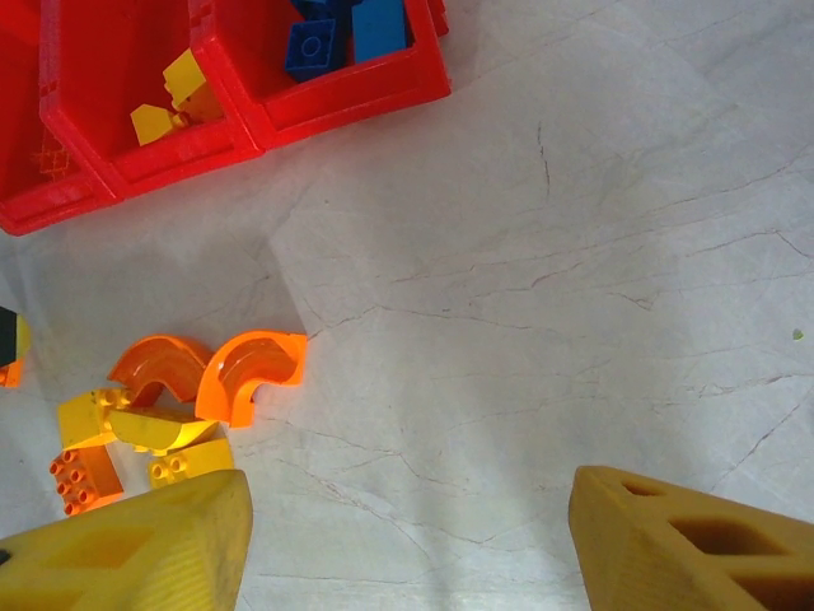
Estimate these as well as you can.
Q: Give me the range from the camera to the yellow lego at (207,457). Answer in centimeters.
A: Around 31.6 cm
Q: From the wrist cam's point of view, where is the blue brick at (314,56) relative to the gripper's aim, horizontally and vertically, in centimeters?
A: Left by 5.6 cm; up by 7.6 cm
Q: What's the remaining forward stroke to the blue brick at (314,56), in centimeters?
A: Around 27.4 cm
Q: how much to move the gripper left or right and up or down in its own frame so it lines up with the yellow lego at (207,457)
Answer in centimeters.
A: Left by 12.5 cm; down by 15.3 cm
